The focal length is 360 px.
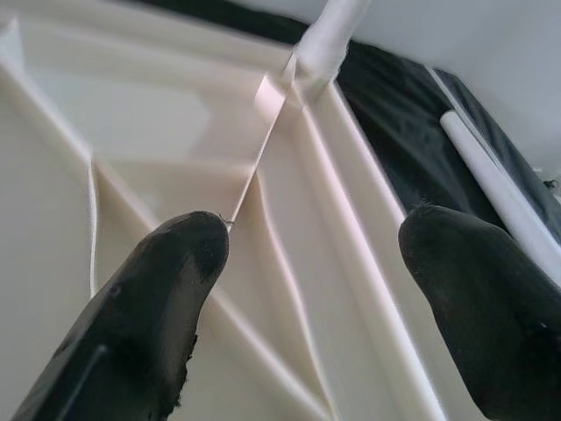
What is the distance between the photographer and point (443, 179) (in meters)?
0.46

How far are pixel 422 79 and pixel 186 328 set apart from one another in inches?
27.40

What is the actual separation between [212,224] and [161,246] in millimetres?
22

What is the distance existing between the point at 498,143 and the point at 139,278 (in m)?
0.77

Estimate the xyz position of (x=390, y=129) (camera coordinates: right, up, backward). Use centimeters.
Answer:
(14.2, 10.7, -47.8)

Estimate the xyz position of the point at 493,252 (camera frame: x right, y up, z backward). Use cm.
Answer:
(4.1, -0.8, -7.0)

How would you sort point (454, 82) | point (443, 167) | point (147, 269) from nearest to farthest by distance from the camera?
1. point (147, 269)
2. point (443, 167)
3. point (454, 82)

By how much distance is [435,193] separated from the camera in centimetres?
42.6

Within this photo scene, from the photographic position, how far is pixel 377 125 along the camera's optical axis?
18.42 inches

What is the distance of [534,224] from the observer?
19.36 inches

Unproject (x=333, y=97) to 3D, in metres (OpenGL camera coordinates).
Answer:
(0.043, 0.099, -0.316)

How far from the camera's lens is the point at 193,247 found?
0.08 m

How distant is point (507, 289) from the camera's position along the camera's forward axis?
0.06 meters

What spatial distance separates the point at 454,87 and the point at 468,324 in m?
0.72

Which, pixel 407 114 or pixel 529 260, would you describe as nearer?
pixel 529 260

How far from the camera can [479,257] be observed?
0.07 m

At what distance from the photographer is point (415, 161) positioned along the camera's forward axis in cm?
45.3

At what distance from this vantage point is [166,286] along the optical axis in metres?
0.07

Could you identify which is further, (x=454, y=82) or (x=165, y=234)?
(x=454, y=82)

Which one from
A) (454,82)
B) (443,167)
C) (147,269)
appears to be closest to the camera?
(147,269)

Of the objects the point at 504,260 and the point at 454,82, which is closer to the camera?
the point at 504,260

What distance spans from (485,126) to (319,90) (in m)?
0.54
